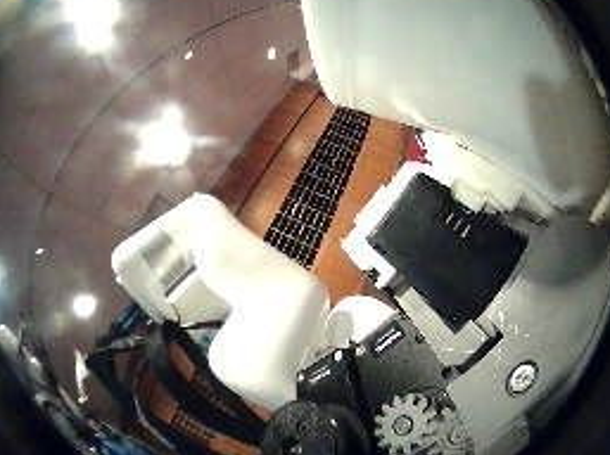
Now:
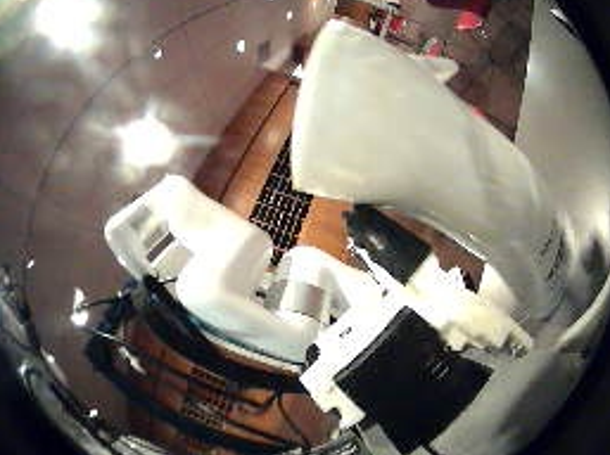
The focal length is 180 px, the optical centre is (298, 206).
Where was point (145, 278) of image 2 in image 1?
[164, 325]
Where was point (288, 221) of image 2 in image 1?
[309, 232]
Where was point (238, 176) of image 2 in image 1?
[261, 185]
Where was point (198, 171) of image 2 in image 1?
[222, 176]
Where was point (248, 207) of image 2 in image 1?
[268, 217]
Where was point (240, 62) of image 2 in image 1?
[270, 70]
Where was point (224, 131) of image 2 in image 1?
[250, 138]
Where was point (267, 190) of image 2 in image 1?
[289, 201]
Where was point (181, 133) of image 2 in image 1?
[207, 137]
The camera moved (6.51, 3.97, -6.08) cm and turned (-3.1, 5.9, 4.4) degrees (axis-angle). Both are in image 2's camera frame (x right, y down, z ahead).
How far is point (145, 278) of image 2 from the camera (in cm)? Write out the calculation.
In image 1: (164, 325)
Lens distortion: too large to triangulate
Depth ≈ 21.3 cm
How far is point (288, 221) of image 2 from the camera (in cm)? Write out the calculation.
In image 1: (309, 232)
Lens distortion: small
With the camera's turn undone = (309, 232) rotated by (3.1, -5.9, -4.4) degrees = (292, 222)
Disparity in x = 292 - 288 = 4 px, too small to triangulate
Depth ≈ 300.2 cm
